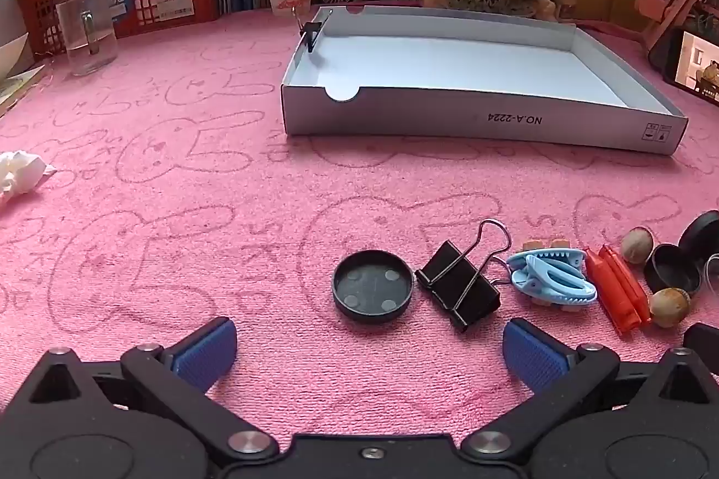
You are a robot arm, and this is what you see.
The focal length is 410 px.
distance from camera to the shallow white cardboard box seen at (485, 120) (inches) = 10.0
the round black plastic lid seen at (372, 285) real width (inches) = 1.4
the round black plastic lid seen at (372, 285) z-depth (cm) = 17.4
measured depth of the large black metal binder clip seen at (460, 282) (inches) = 6.5
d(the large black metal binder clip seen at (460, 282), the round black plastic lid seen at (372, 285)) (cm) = 3.7
